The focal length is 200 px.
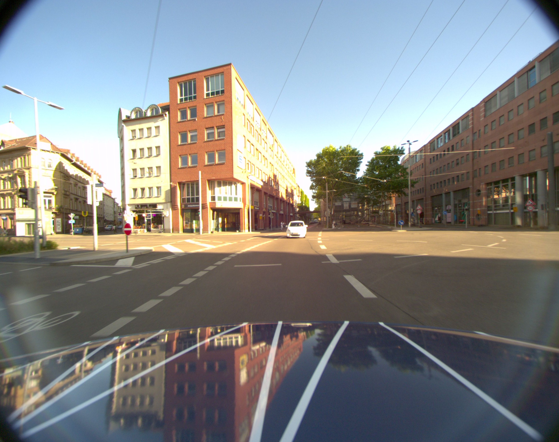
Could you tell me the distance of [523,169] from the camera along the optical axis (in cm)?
2487

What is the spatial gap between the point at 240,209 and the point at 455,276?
25924mm

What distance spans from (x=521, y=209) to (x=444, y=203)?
55.5 feet

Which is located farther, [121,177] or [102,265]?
[121,177]

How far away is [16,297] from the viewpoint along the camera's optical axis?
489cm

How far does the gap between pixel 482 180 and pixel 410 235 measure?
1767cm

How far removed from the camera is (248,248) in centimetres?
1161

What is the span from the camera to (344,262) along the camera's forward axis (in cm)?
1047

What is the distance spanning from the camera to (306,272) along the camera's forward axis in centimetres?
876

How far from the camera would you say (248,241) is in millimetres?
16307

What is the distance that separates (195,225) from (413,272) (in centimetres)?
2760

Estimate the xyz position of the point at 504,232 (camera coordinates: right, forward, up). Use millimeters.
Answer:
(31743, 27792, -1340)

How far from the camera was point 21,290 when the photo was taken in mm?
5405

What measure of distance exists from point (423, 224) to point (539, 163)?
3407cm

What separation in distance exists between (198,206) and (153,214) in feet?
25.1

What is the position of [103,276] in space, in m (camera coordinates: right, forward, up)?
(-5.81, 6.45, -1.74)

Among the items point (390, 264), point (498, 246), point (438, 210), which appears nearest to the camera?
point (390, 264)

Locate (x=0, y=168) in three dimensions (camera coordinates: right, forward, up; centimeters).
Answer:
(-5317, 3725, 1045)

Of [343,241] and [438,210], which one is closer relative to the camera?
[343,241]

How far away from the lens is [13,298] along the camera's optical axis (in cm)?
485

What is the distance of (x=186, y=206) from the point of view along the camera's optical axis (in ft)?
91.8

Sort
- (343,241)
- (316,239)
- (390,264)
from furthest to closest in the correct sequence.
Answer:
(316,239) → (343,241) → (390,264)

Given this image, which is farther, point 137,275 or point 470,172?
point 470,172
